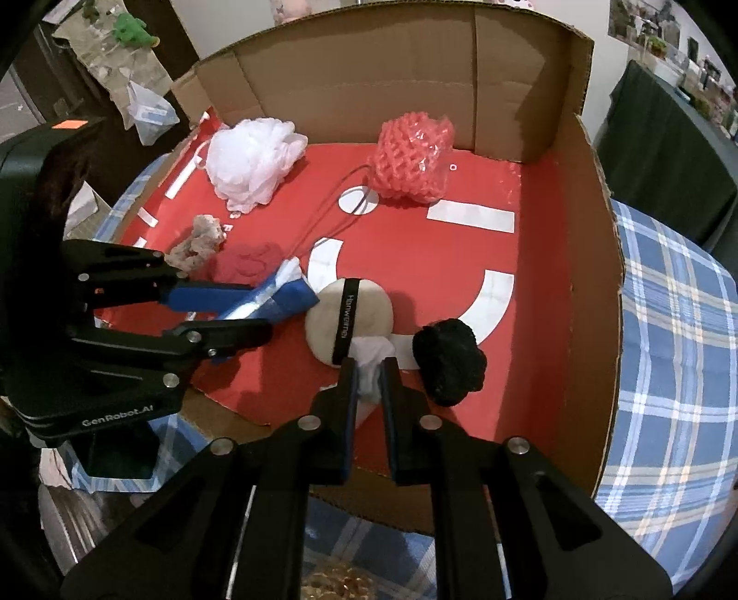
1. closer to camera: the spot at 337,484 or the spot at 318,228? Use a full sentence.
Of the spot at 337,484 and the spot at 318,228, the lower depth value goes to the spot at 337,484.
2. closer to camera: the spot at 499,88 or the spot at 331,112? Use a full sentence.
Of the spot at 499,88 and the spot at 331,112, the lower depth value goes to the spot at 499,88.
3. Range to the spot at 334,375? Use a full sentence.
From where the picture was taken, the spot at 334,375 is about 157mm away.
